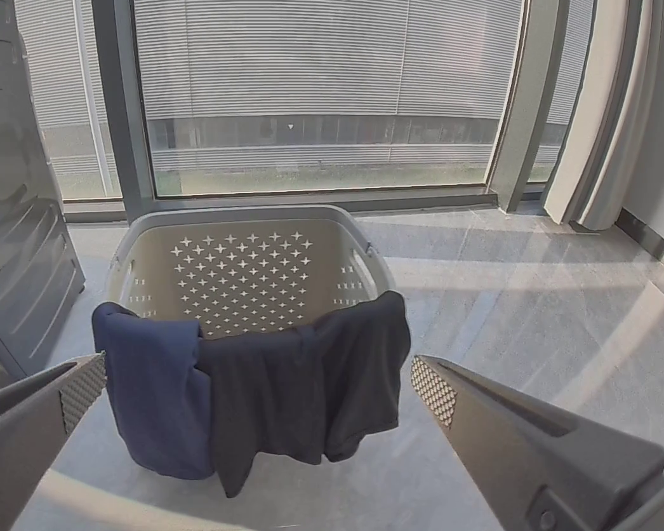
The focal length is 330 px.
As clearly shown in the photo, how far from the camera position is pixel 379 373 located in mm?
427

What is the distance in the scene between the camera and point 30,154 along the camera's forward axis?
46.5cm

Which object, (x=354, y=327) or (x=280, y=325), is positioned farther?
(x=280, y=325)

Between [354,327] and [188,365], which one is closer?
[188,365]

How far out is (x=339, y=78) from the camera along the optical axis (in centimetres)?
100.3

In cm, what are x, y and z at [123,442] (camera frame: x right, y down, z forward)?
(-36.3, 35.4, 52.0)

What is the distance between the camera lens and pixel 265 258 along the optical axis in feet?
2.02

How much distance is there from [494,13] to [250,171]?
111.0cm

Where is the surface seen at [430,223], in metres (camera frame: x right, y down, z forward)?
(0.378, -0.150, 1.270)

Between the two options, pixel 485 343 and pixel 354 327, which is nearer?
pixel 354 327

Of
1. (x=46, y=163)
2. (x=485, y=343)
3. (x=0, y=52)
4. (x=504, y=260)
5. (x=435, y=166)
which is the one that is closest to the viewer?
(x=0, y=52)

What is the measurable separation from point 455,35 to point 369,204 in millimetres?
702

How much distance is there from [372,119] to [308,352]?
982 millimetres

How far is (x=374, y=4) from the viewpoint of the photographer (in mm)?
870

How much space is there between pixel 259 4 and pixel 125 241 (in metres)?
0.83

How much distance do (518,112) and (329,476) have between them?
4.523 feet

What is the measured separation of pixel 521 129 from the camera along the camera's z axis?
47.86 inches

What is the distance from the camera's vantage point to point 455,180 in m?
1.43

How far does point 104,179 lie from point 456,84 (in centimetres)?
137.2

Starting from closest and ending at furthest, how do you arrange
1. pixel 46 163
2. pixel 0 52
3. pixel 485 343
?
pixel 0 52 → pixel 46 163 → pixel 485 343

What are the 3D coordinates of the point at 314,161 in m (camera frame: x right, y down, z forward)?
(-0.056, -0.379, 1.177)

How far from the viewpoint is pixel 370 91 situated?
3.483ft

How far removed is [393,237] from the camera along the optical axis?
45.72 inches
